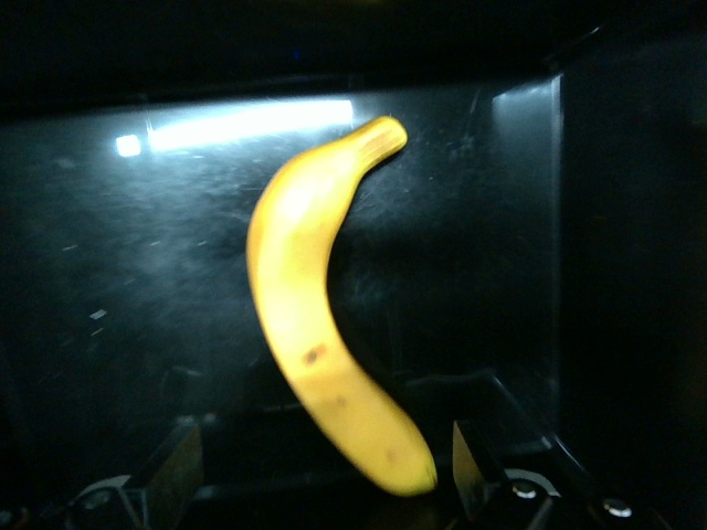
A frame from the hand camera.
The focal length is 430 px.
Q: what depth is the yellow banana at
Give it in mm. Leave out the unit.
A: 187
